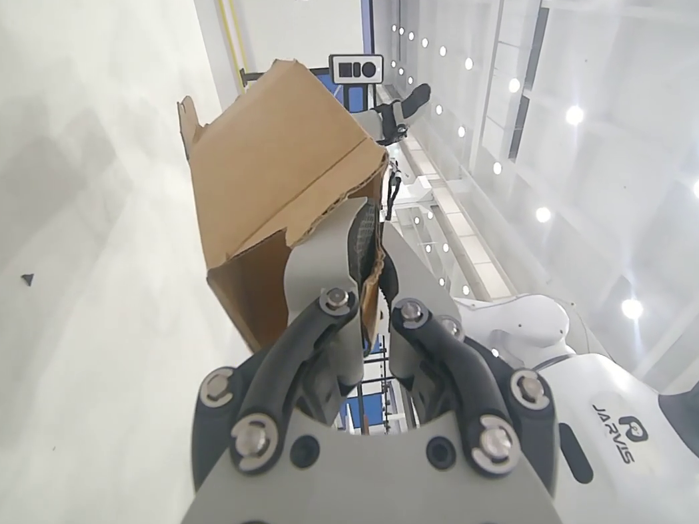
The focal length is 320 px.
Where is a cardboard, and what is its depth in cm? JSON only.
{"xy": [286, 152], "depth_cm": 12.3}
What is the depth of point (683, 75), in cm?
307.5
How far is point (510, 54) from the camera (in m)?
5.30
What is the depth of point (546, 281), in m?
5.15
